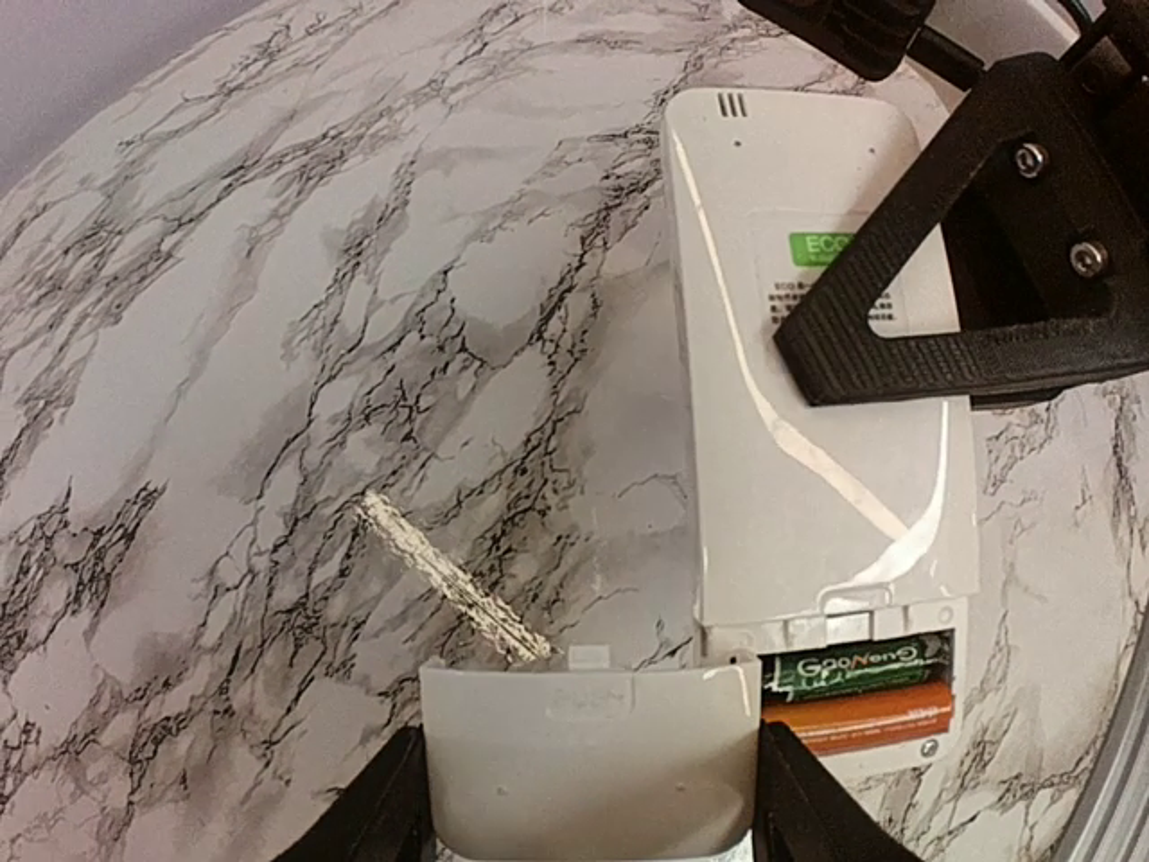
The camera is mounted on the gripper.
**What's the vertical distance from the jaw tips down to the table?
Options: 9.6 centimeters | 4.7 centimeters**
9.6 centimeters

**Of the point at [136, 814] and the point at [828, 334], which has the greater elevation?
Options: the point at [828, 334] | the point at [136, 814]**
the point at [828, 334]

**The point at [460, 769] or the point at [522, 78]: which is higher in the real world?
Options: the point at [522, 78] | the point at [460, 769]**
the point at [460, 769]

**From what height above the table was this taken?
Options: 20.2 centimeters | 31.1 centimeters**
20.2 centimeters

